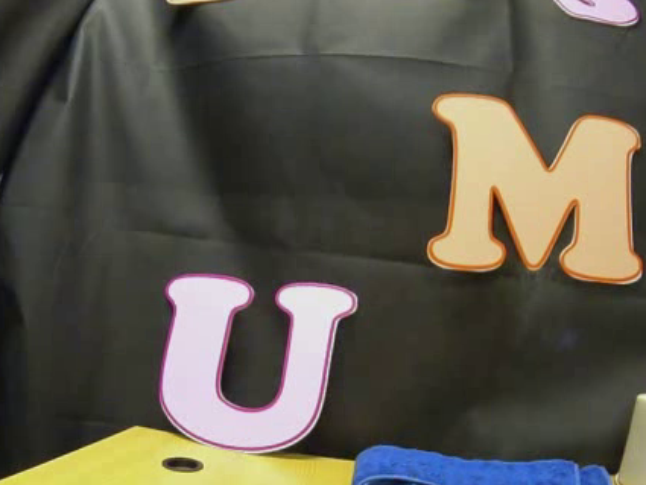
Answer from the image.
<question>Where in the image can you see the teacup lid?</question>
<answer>Teacup lid not found.</answer>
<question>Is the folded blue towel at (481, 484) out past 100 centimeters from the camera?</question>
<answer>No.</answer>
